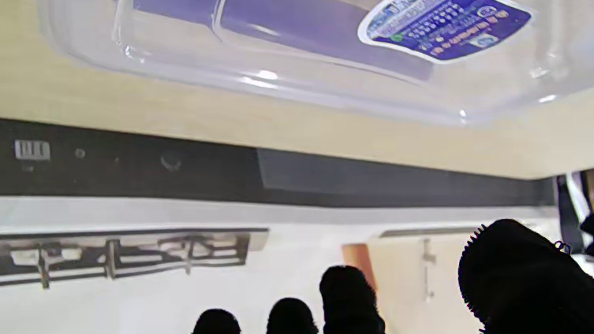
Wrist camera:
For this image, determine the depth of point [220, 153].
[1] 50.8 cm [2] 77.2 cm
1
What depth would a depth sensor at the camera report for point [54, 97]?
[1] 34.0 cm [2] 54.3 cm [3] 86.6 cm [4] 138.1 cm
1
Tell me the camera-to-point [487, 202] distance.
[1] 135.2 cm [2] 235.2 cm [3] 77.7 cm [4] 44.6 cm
3
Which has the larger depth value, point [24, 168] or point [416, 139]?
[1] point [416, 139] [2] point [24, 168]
1
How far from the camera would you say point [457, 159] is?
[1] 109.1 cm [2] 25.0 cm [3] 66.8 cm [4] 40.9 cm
3
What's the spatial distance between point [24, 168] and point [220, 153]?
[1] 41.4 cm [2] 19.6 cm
2
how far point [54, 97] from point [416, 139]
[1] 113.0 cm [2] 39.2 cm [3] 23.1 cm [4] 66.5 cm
2
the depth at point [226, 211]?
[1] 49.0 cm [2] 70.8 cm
1
